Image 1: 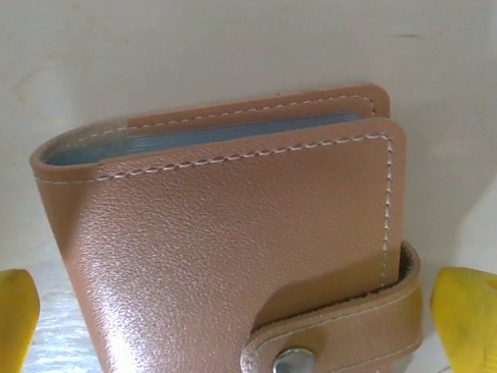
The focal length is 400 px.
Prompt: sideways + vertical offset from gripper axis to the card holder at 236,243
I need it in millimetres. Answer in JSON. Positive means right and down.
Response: {"right_mm": 0, "down_mm": -21}

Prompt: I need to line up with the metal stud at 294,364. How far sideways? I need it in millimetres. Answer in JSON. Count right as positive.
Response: {"right_mm": 13}

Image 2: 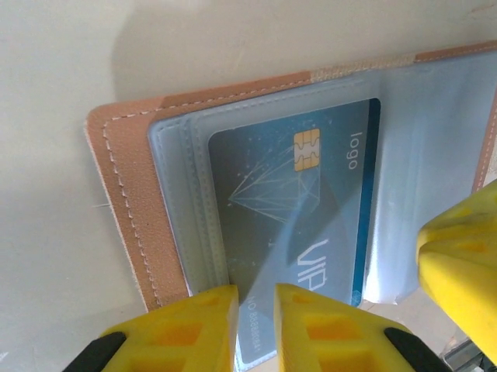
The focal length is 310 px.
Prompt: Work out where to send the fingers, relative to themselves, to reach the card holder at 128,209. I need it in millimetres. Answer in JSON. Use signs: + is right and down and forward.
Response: {"right_mm": -31, "down_mm": -34, "forward_mm": -4}

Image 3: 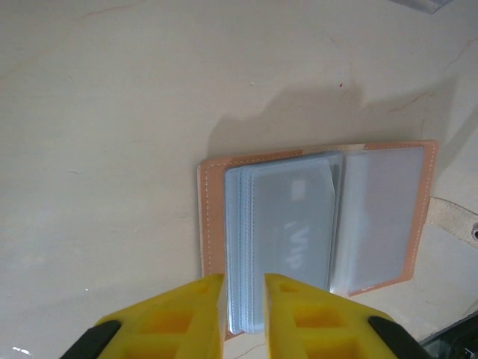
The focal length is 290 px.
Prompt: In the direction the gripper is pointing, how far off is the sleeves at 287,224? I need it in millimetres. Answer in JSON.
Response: {"estimate_mm": 57}

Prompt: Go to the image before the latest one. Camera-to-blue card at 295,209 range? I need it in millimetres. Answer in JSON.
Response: {"estimate_mm": 91}

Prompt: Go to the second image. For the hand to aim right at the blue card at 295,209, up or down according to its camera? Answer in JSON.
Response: {"estimate": "up"}

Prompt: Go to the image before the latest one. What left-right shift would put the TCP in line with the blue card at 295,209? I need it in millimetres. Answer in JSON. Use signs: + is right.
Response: {"right_mm": 12}

